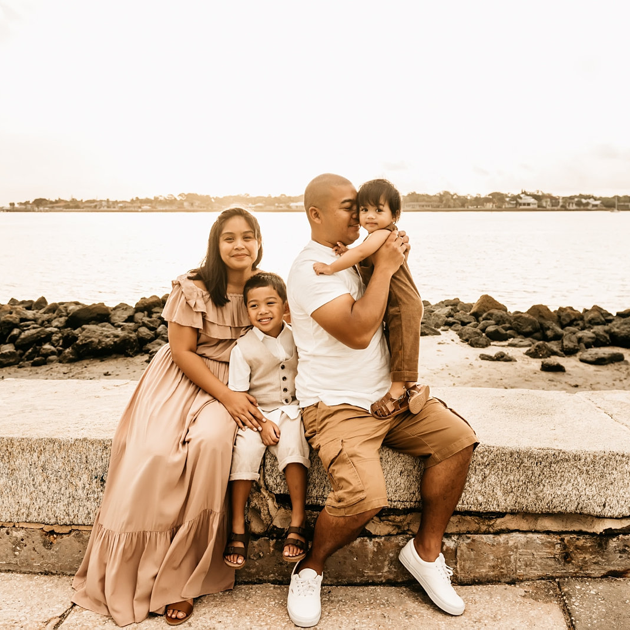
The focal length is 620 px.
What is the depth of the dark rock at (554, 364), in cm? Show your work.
Edges: (540, 367), (565, 367)
Physical size: about 33.4 cm
Size in the image = 565 - 540 = 25 px
Distance = focal length * physical size / size in the image = 620 * 33.4 / 25 = 828.3 cm
